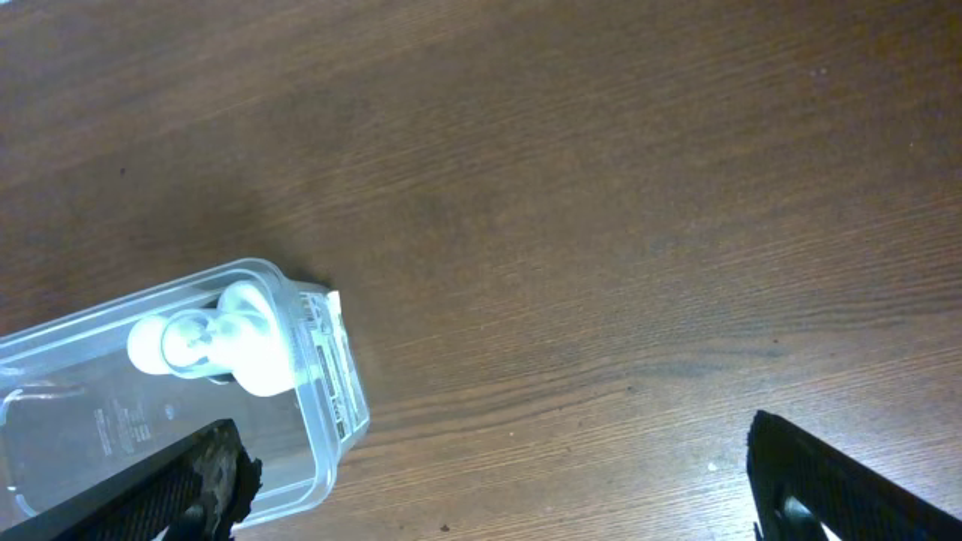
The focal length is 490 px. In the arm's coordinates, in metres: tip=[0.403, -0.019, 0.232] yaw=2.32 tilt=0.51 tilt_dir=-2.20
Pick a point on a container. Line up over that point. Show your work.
Container: pixel (95, 414)
Going straight down, the gripper lands at: (516, 345)
Offset right in the picture ≈ -0.320 m
Offset up in the picture ≈ -0.058 m
Picture right, in the arm's axes = (cos(yaw), sin(yaw)) = (cos(2.32), sin(2.32)) = (-0.681, 0.732)
Picture up, in the arm's axes = (-sin(yaw), cos(yaw)) = (-0.732, -0.681)
Move = offset right · picture right + offset up · picture up = -0.320 · (-0.681, 0.732) + (-0.058) · (-0.732, -0.681) = (0.260, -0.195) m
New position = tip + move = (0.403, -0.019) + (0.260, -0.195) = (0.663, -0.214) m
Distance to move = √(0.260² + (-0.195)²) = 0.325 m
Lined up before the move (within 0.02 m)? 0.325 ≥ 0.02, so no
